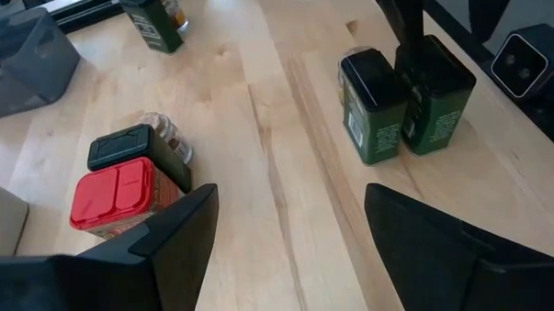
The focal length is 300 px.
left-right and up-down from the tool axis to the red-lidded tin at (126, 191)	110 millimetres to the left, 48 millimetres down
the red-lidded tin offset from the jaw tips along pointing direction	95 millimetres
